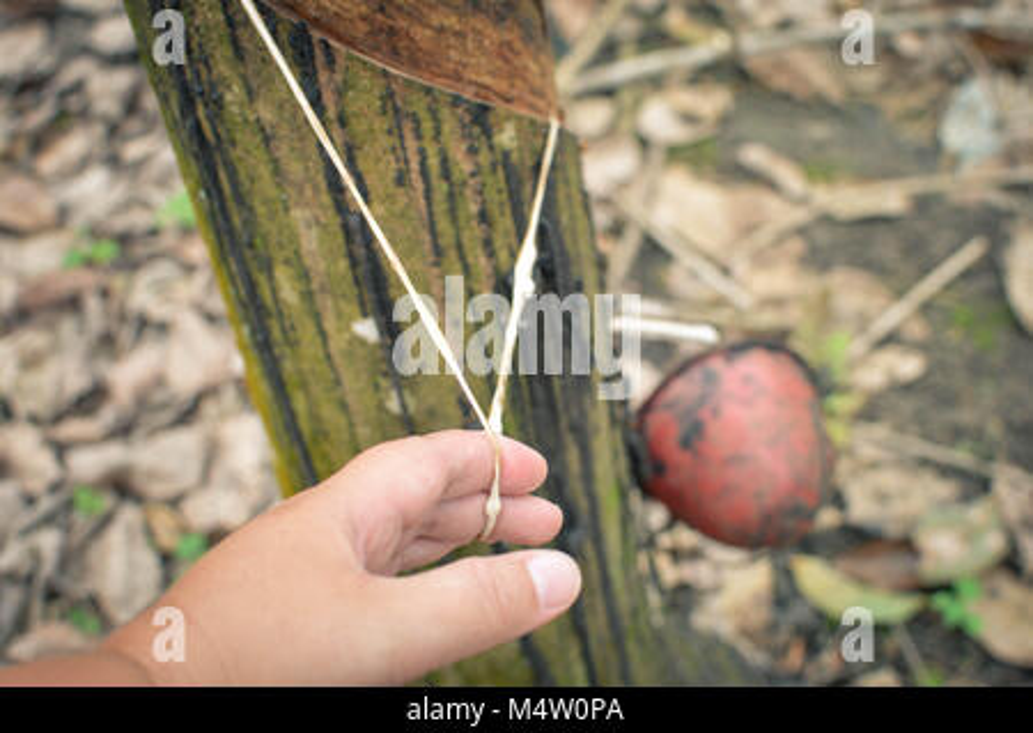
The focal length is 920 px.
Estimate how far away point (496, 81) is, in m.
0.167
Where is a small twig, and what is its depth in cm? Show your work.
Pixel: (634, 228)
Opposite edges: (611, 290), (659, 145)
Size in pixels = sqrt((659 - 611)**2 + (290 - 145)**2) = 153 px
Physical size ~ 7.0 cm
Depth = focal length * physical size / size in pixels = 920 * 7.0 / 153 = 42.1 cm
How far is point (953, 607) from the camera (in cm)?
31.9
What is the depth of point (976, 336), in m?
0.384
